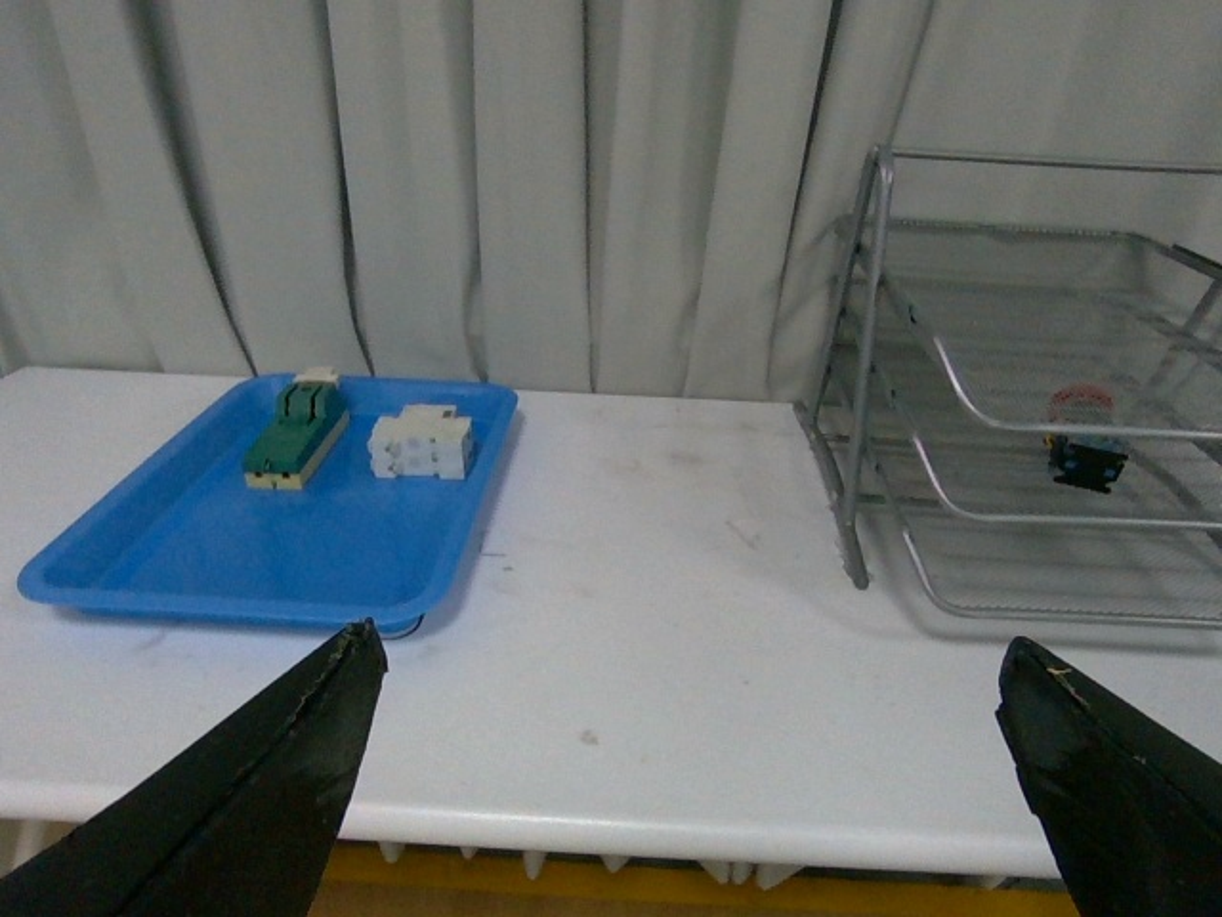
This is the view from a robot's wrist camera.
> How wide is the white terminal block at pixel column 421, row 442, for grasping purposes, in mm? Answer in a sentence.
A gripper closing on the white terminal block at pixel column 421, row 442 needs an opening of about 83 mm.
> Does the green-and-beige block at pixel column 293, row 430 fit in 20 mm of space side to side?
Nope
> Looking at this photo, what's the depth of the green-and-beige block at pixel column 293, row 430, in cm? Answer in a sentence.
In camera coordinates, the green-and-beige block at pixel column 293, row 430 has a depth of 63.9 cm.
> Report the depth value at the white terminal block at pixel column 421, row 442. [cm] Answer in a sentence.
The camera sees the white terminal block at pixel column 421, row 442 at a depth of 60.9 cm.
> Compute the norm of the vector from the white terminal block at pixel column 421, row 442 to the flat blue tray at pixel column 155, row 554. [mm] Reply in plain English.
Straight-line distance, the white terminal block at pixel column 421, row 442 to the flat blue tray at pixel column 155, row 554: 202 mm.
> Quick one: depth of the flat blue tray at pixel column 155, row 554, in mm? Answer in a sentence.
From where the picture was taken, the flat blue tray at pixel column 155, row 554 is about 530 mm away.
